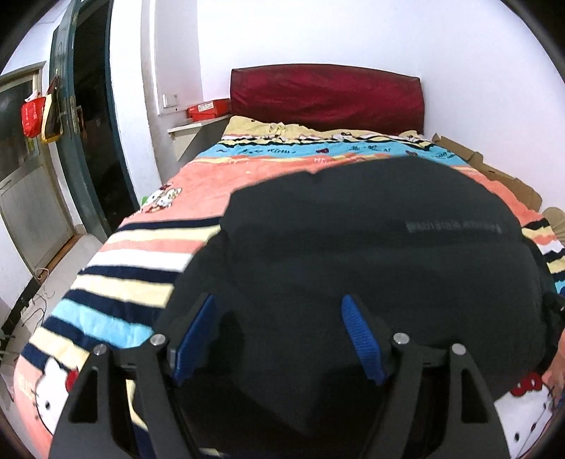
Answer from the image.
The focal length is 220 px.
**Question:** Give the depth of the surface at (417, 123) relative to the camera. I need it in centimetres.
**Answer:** 125.1 cm.

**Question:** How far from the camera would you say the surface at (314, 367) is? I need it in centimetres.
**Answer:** 10.4 cm.

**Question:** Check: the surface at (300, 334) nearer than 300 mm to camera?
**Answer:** Yes.

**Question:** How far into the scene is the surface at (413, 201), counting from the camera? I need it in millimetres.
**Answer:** 181 mm.

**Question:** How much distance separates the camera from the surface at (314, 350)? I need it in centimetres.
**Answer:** 11.3 cm.

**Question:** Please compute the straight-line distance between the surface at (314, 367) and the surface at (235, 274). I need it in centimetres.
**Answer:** 9.6 cm.

